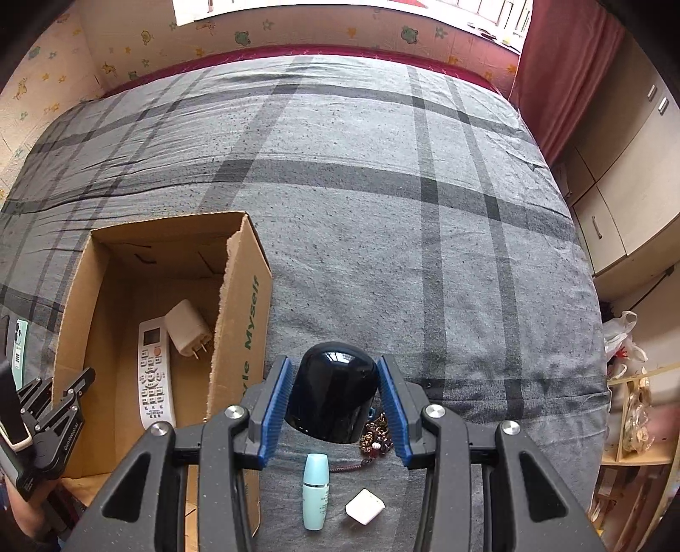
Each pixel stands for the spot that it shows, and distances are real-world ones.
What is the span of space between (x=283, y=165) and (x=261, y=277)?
22.2cm

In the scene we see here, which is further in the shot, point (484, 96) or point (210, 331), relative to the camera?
point (484, 96)

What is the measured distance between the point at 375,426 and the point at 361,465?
0.045 metres

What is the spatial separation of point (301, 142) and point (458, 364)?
41.0cm

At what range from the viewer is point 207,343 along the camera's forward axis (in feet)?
0.865

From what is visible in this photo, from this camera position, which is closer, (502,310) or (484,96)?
(502,310)

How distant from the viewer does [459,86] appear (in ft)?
1.657

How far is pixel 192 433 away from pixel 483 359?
0.299 m

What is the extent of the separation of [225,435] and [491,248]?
0.384 meters

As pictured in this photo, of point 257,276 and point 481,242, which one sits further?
point 481,242

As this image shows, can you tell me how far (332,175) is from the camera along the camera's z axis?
14.22 inches

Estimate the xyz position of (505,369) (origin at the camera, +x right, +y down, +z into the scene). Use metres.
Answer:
(0.209, 0.092, 0.262)

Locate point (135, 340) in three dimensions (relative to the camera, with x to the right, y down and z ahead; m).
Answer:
(-0.257, 0.059, 0.260)

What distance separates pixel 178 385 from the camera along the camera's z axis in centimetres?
24.5

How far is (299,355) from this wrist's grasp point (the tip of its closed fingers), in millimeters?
143

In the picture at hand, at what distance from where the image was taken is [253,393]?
0.090 metres

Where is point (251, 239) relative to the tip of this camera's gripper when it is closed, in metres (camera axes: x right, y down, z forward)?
(-0.072, -0.083, 0.080)

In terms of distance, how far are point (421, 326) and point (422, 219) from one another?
0.506ft

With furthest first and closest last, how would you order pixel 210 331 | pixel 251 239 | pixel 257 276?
pixel 210 331
pixel 257 276
pixel 251 239

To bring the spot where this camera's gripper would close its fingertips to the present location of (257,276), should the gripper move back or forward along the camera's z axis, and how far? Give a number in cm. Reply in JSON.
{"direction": "forward", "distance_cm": 10.2}

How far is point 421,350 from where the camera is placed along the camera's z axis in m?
0.270

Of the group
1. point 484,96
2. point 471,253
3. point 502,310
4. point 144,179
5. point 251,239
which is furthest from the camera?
point 484,96

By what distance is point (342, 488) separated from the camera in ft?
0.709

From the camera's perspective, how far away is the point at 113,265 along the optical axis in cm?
23.7

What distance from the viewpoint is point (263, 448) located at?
2.49 inches

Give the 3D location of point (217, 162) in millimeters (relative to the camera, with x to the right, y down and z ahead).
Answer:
(-198, -222, 369)

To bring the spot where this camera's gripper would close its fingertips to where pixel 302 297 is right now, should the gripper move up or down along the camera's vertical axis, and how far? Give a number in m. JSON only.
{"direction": "up", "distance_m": 0.034}
